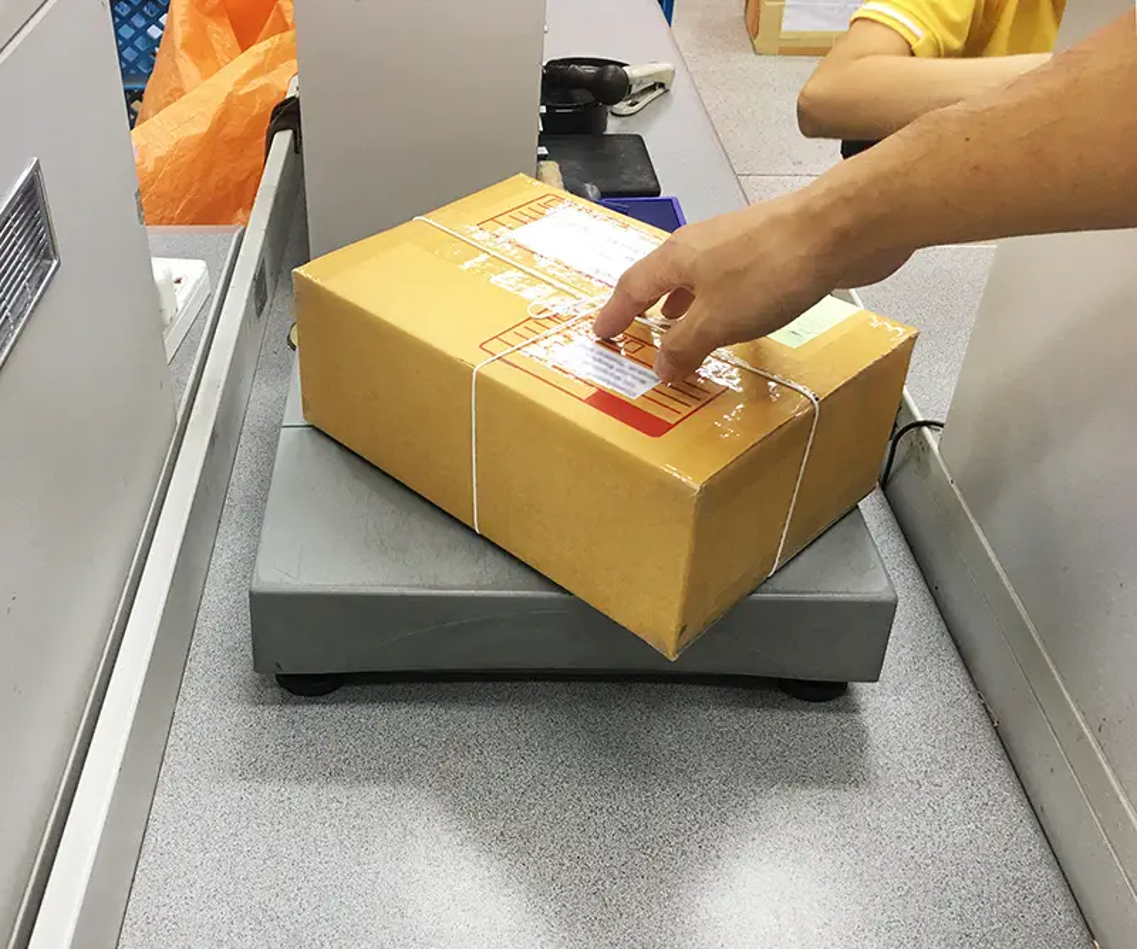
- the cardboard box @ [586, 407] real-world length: 32.6 centimetres
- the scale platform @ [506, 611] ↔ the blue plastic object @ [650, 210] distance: 49.9 centimetres
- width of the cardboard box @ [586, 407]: 19.4 centimetres
